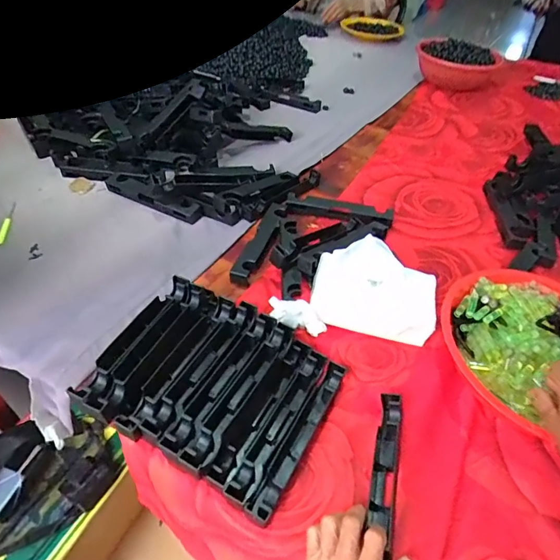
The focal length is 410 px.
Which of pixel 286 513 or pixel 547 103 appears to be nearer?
pixel 286 513

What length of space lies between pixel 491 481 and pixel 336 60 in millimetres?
1406

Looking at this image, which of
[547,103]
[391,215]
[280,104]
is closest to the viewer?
[391,215]

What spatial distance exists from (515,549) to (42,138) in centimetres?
100.2

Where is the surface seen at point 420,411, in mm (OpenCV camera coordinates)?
(171, 160, 505)

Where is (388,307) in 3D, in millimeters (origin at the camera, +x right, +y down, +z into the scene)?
(145, 36, 556)

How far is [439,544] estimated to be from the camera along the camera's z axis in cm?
41.2

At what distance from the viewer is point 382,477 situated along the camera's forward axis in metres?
0.437

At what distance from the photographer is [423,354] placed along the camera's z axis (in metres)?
0.560

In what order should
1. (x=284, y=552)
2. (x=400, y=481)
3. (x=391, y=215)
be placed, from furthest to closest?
1. (x=391, y=215)
2. (x=400, y=481)
3. (x=284, y=552)

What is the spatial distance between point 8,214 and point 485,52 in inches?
55.72

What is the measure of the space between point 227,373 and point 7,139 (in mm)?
770

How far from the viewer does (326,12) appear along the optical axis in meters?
1.674

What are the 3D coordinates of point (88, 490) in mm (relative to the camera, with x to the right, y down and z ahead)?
(-361, 397, 781)

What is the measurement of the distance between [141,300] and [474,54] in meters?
1.302

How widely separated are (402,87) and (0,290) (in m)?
1.205

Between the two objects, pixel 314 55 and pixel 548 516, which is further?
pixel 314 55

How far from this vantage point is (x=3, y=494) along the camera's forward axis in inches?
30.03

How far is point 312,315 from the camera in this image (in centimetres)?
57.0

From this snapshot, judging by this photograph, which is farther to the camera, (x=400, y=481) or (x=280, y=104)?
(x=280, y=104)

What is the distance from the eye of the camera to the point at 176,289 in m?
0.555

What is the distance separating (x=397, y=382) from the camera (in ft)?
1.733

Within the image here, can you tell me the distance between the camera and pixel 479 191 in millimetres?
856
